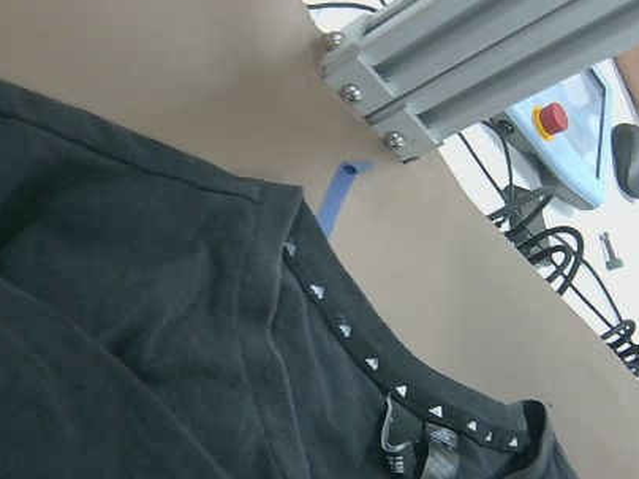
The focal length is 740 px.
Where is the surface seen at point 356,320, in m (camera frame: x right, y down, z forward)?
(0.015, 0.034, 0.304)

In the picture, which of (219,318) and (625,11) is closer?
(219,318)

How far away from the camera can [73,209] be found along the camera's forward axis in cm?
22.5

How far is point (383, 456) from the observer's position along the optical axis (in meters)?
0.291

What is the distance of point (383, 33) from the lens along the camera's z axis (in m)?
0.317

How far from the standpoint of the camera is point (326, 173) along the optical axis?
1.069 ft

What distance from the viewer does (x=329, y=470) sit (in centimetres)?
26.8

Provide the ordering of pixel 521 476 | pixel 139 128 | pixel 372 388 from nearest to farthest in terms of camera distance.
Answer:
pixel 139 128 → pixel 372 388 → pixel 521 476

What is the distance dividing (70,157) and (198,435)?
95 millimetres

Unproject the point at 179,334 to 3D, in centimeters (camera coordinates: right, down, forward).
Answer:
(-4.6, 3.1, 23.8)

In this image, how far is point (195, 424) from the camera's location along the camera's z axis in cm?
23.0

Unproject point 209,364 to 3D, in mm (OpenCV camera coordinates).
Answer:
(-36, 41, 242)

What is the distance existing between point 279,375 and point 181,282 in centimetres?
4.9

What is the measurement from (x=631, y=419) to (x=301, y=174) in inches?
11.88

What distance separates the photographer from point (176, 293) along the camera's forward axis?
0.789 feet

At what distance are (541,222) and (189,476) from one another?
1.790ft

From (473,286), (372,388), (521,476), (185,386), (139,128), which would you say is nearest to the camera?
(185,386)

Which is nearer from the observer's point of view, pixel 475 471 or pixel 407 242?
pixel 475 471

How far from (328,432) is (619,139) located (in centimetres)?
77.6

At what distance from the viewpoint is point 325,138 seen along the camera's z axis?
0.331 m

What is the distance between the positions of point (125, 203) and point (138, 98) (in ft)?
0.153

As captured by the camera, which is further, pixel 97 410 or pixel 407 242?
pixel 407 242

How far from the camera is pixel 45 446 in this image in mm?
174
